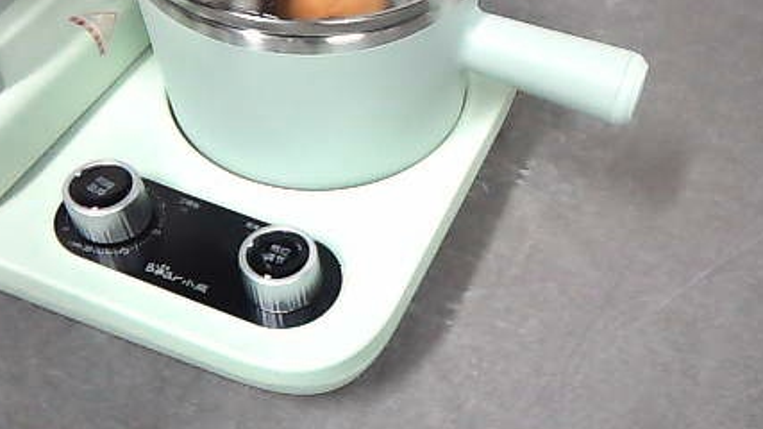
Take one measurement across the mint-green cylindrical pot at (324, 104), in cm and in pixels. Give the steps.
Physical size ~ 18.2 cm
Edges: (150, 37), (572, 37)
Size in the image = 572 - 150 = 422 px
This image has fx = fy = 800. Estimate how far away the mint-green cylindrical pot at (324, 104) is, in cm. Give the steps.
Distance = focal length * physical size / size in the image = 800 * 18.2 / 422 = 34.5 cm
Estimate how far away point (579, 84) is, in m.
0.349
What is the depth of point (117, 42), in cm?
40.1
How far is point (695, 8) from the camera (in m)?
0.567
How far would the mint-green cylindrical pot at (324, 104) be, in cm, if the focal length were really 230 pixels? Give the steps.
Distance = focal length * physical size / size in the image = 230 * 18.2 / 422 = 9.9 cm
